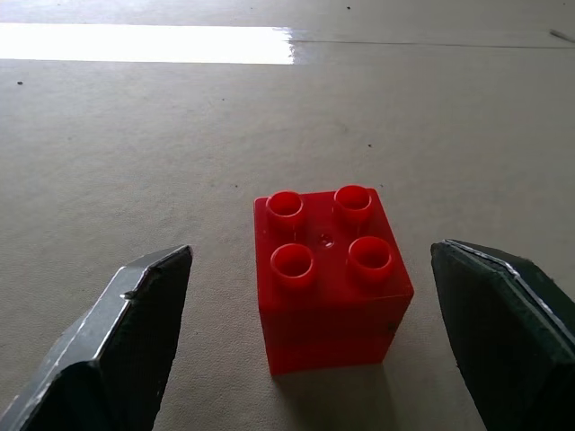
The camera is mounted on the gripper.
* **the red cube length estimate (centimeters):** 4.7
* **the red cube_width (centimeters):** 3.2
